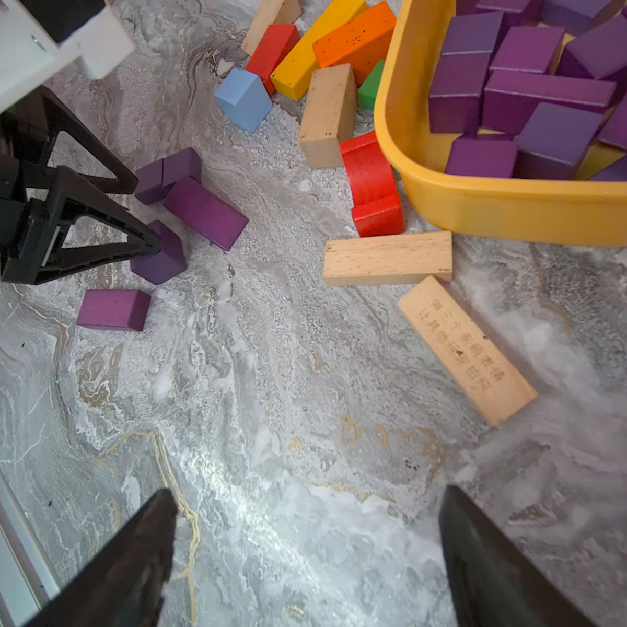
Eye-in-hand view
will need to grip the purple cube at pixel [115, 310], how wide is it
Answer: About 3.0 cm across.
